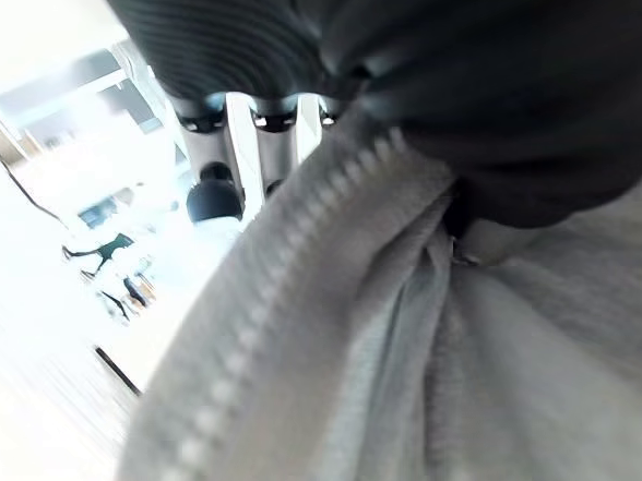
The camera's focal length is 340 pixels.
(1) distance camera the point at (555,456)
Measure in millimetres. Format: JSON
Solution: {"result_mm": 74}
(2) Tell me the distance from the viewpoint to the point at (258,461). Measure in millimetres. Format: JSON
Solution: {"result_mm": 58}
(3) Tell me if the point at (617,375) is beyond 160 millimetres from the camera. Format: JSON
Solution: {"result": false}
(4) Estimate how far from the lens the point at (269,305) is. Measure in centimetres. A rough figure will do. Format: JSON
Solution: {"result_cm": 6}
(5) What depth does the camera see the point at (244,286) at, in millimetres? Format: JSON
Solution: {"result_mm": 65}
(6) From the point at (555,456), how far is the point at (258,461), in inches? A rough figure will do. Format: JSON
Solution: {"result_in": 3}
